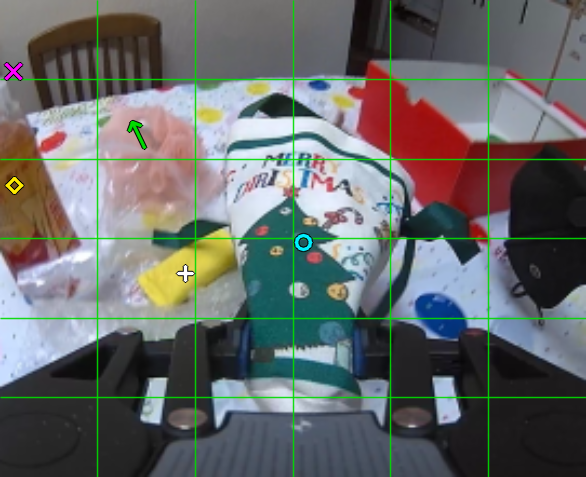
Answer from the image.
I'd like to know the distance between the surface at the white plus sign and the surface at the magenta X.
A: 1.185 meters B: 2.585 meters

A

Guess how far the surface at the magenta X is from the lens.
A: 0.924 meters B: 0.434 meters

A

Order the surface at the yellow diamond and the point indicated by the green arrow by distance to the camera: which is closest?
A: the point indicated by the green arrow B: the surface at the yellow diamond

B

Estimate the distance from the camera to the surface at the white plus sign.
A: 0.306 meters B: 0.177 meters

A

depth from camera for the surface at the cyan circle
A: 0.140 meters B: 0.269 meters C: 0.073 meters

A

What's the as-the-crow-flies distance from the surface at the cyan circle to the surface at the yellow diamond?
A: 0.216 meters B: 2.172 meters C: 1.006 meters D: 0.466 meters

A

